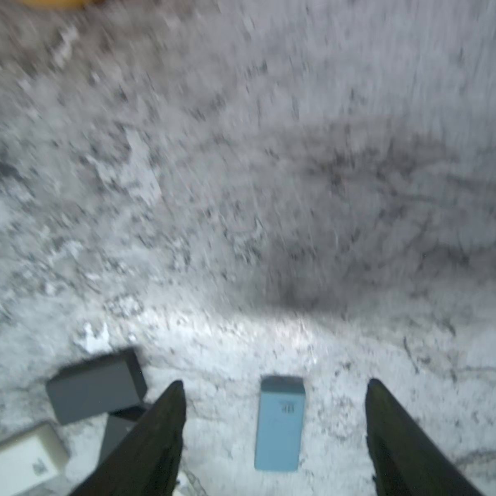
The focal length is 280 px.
What's the approach-axis offset to the white eraser @ (x=29, y=459) from the fingertips?
(A) 95mm (B) 21mm (C) 204mm (D) 44mm
Answer: (B)
Left or right of the gripper: the white eraser @ (x=29, y=459)?
(A) left (B) right
Answer: (A)
How much distance separates the camera from the black eraser @ (x=92, y=388)?
(A) 300mm (B) 145mm
Answer: (B)
How much farther forward along the approach axis is the blue eraser @ (x=283, y=395) than the fingertips?
(A) 148mm (B) 37mm (C) 59mm (D) 94mm
Answer: (B)
Measure the sideways offset of the blue eraser @ (x=283, y=395) from the jaws.
Answer: Right 2mm
